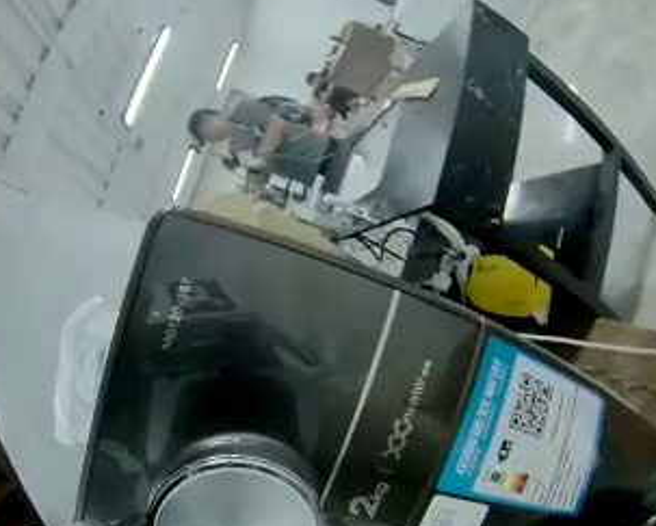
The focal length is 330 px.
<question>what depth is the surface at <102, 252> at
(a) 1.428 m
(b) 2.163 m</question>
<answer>(a) 1.428 m</answer>
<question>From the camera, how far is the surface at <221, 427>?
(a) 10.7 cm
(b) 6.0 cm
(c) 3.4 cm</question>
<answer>(a) 10.7 cm</answer>
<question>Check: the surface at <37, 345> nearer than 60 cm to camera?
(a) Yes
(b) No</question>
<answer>(b) No</answer>
